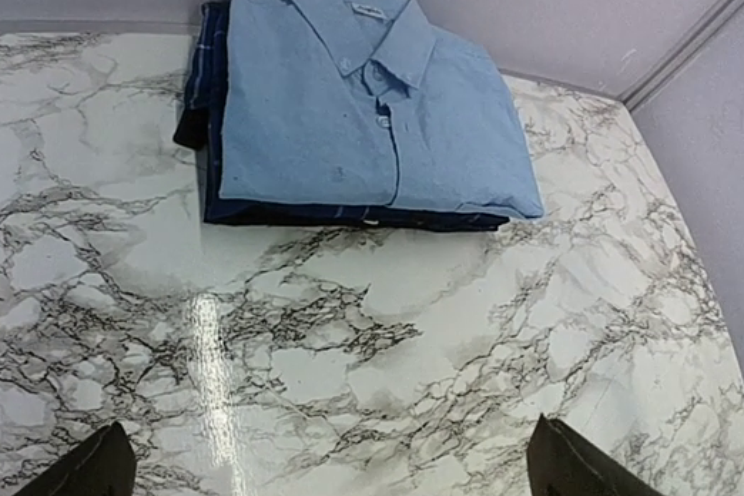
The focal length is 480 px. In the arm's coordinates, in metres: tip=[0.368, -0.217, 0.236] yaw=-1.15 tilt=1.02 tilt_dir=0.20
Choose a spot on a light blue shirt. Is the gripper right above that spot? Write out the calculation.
Light blue shirt: at (361, 104)
Where the gripper would land: (212, 464)
Error right in the image: about 0.079 m
Error up in the image: about 0.256 m
Image right, in the arm's axes = (cos(yaw), sin(yaw)) = (cos(-1.15), sin(-1.15)) = (0.408, -0.913)
Image up, in the arm's axes = (-sin(yaw), cos(yaw)) = (0.913, 0.408)
Move = error right * image right + error up * image up = 0.079 * (0.408, -0.913) + 0.256 * (0.913, 0.408) = (0.266, 0.032) m
New position = tip + move = (0.368, -0.217) + (0.266, 0.032) = (0.634, -0.185) m
Distance to move = sqrt(0.266^2 + 0.032^2) = 0.268 m
Lined up (within 0.02 m)? 0.268 >= 0.02, so no
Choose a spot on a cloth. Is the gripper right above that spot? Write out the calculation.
Cloth: at (208, 80)
Where the gripper would land: (212, 464)
Error right in the image: about -0.038 m
Error up in the image: about 0.277 m
Image right, in the arm's axes = (cos(yaw), sin(yaw)) = (cos(-1.15), sin(-1.15)) = (0.408, -0.913)
Image up, in the arm's axes = (-sin(yaw), cos(yaw)) = (0.913, 0.408)
Move = error right * image right + error up * image up = -0.038 * (0.408, -0.913) + 0.277 * (0.913, 0.408) = (0.237, 0.148) m
New position = tip + move = (0.368, -0.217) + (0.237, 0.148) = (0.605, -0.069) m
Distance to move = sqrt(0.237^2 + 0.148^2) = 0.279 m
Lined up (within 0.02 m)? 0.279 >= 0.02, so no
